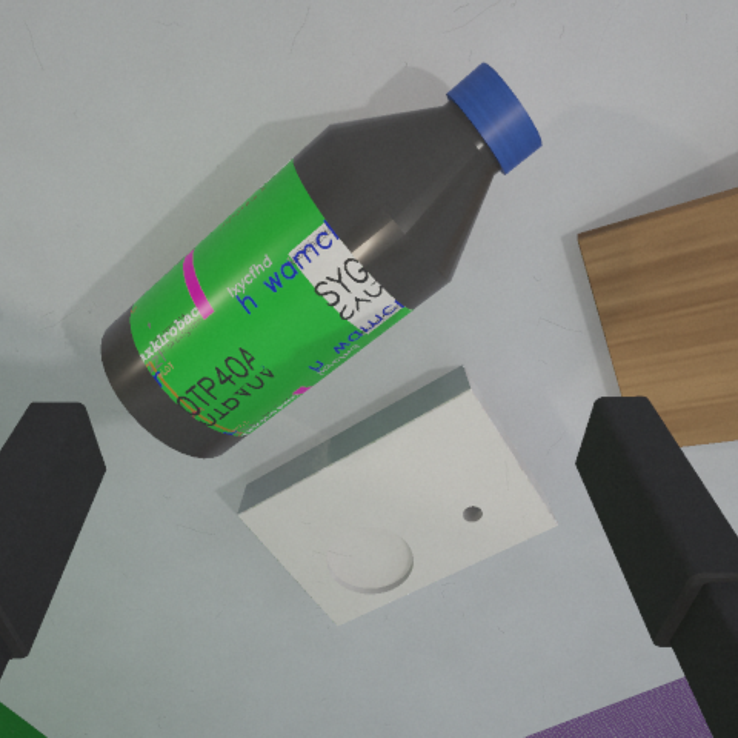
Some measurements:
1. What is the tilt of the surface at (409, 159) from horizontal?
40 degrees
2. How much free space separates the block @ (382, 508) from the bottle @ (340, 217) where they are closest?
3cm
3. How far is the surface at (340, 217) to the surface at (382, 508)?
13cm
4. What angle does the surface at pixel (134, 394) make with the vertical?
70 degrees
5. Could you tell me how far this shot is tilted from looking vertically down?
25 degrees
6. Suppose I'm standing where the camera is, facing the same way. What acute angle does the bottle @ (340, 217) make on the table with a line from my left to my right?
39 degrees
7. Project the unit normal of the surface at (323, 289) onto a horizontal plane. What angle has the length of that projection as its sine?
2 degrees
